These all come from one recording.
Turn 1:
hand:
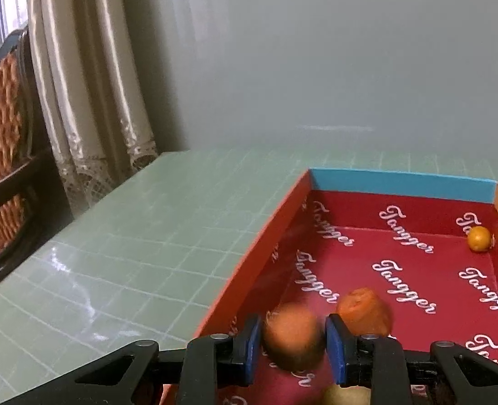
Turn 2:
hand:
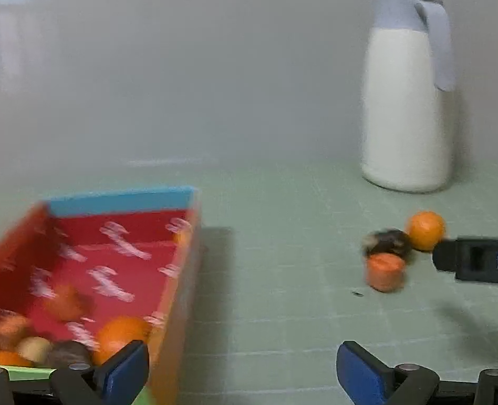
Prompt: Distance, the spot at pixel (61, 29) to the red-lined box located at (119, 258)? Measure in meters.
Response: 0.413 metres

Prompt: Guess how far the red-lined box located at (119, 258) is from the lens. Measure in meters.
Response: 0.358 metres

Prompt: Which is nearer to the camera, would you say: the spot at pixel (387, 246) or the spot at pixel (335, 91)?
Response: The spot at pixel (387, 246)

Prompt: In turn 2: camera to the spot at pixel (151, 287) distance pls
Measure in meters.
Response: 0.312 metres

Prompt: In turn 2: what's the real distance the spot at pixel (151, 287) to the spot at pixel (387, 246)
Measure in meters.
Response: 0.196 metres

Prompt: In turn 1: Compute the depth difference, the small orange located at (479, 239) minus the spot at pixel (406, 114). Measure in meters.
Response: -0.224 metres

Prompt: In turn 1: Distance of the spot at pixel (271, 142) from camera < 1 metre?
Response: Yes

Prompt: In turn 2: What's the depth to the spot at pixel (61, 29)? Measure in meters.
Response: 0.533 metres

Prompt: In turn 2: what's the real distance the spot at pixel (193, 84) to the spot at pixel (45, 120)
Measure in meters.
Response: 0.257 metres

